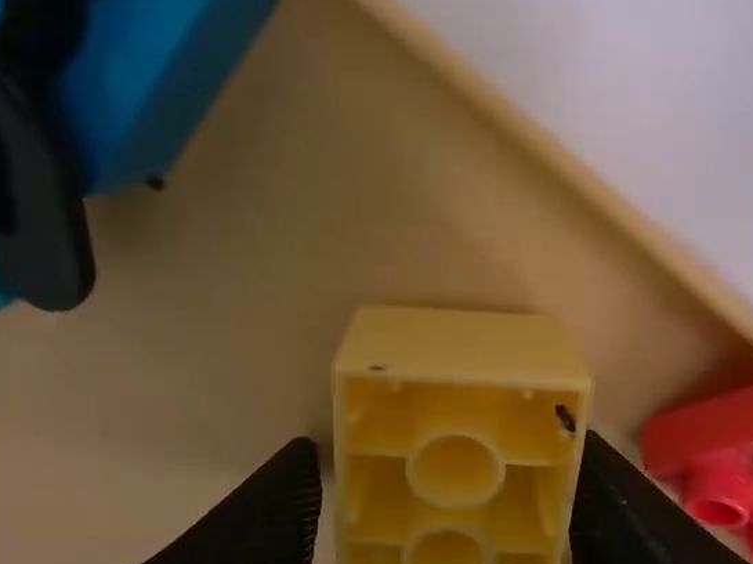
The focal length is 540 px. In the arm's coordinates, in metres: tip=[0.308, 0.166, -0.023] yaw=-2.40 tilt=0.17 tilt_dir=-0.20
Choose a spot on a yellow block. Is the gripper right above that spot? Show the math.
Yellow block: pixel (458, 344)
Spot straight below the gripper: (444, 463)
Error right in the picture ≈ 0.004 m
Error up in the picture ≈ 0.028 m
Picture right, in the arm's axes = (cos(yaw), sin(yaw)) = (cos(-2.40), sin(-2.40)) = (-0.737, -0.675)
Picture up, in the arm's axes = (-sin(yaw), cos(yaw)) = (0.675, -0.737)
Move = error right * picture right + error up * picture up = 0.004 * (-0.737, -0.675) + 0.028 * (0.675, -0.737) = (0.016, -0.023) m
Target = tip + move = (0.308, 0.166) + (0.016, -0.023) = (0.324, 0.143) m
Distance to move = sqrt(0.016^2 + (-0.023)^2) = 0.028 m
Lined up (within 0.02 m)? 0.028 >= 0.02, so no
